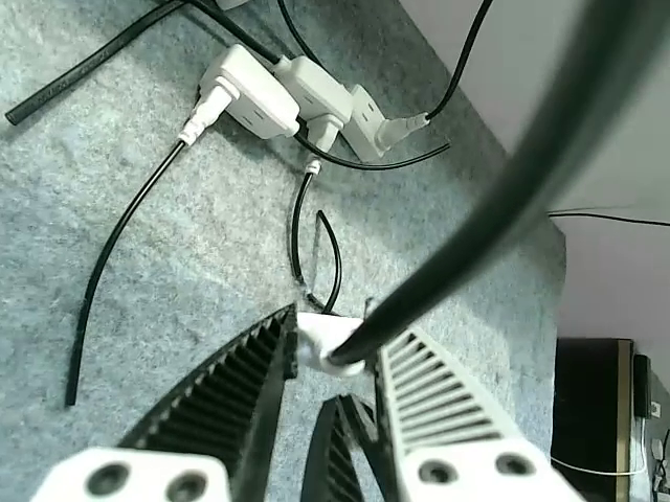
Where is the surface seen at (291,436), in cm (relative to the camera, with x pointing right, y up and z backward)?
(-2.6, -11.1, -28.5)

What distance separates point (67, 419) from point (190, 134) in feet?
0.455

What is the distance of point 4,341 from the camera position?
0.597ft

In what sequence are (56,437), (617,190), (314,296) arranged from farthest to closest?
(617,190), (314,296), (56,437)

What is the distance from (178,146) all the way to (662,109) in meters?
0.481

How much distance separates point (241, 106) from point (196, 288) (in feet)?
0.330

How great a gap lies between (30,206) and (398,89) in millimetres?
305

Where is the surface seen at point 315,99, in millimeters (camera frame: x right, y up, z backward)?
(-12, 93, -289)

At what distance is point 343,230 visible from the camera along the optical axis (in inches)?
13.22

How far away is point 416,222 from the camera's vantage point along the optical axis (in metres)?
0.410

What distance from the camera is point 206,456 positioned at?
0.080 meters

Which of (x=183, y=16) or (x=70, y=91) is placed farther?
(x=183, y=16)

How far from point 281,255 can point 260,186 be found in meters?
0.044

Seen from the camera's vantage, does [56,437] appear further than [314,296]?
No

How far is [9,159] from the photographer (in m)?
0.188

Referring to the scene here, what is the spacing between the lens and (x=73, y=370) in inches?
7.76

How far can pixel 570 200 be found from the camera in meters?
0.649

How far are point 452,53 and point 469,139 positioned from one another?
0.291 ft

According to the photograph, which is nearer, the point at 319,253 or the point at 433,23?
the point at 319,253

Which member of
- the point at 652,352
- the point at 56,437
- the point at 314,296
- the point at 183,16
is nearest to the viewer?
the point at 56,437

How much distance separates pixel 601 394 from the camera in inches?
40.67

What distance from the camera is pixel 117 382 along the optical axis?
0.698ft

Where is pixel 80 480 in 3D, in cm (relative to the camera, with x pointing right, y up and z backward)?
(-3.7, -3.3, -6.9)
